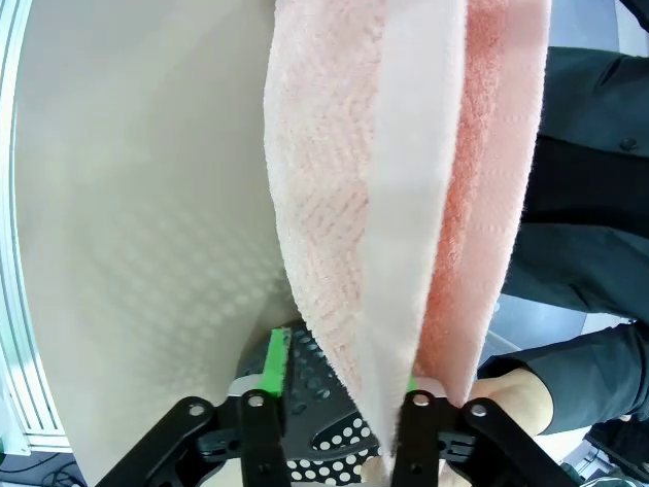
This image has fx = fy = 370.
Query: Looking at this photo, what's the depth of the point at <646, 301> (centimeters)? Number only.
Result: 30.7
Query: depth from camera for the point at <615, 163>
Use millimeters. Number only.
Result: 330
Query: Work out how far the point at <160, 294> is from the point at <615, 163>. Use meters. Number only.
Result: 0.547
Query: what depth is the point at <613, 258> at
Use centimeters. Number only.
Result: 33.7
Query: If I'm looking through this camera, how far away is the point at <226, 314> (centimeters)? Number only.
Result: 43.3
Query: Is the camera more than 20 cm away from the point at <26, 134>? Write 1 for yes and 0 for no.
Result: 1
